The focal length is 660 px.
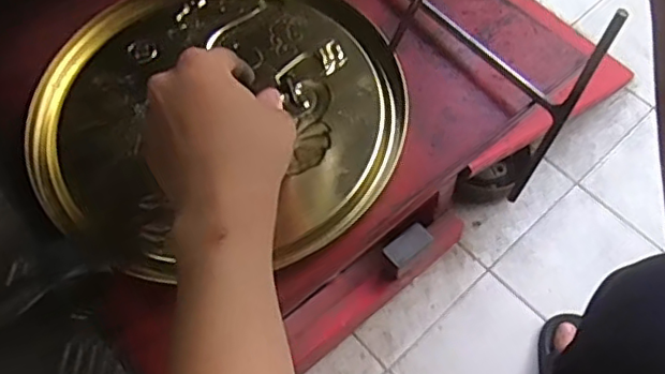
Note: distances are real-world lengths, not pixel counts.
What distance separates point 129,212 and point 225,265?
0.536 ft

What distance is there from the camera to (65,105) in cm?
47.3

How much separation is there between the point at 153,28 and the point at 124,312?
225mm

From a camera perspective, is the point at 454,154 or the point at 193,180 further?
the point at 454,154

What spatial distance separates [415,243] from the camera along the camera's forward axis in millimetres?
802

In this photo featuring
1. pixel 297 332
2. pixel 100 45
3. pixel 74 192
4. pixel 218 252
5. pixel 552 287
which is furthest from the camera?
pixel 552 287

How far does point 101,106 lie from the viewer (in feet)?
1.557

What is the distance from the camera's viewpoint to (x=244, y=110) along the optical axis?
350 millimetres

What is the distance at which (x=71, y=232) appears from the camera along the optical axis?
0.424m

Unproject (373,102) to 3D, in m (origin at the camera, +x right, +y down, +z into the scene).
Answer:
(0.030, -0.061, 0.473)

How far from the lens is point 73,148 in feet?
1.499

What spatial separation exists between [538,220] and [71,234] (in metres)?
0.683

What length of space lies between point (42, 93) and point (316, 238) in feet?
0.731

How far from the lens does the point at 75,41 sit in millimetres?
503

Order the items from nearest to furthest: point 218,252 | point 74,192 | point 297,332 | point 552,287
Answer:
point 218,252
point 74,192
point 297,332
point 552,287

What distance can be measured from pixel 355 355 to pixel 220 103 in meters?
0.575

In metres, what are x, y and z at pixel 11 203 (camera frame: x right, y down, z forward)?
(-0.217, 0.011, 0.454)

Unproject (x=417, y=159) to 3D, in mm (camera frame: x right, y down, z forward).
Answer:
(59, -19, 452)

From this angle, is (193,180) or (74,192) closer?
(193,180)

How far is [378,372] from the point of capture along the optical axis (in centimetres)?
83.6

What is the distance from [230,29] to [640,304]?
1.149 ft

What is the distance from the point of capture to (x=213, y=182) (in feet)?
1.031

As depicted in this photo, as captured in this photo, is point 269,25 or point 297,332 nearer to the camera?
point 269,25
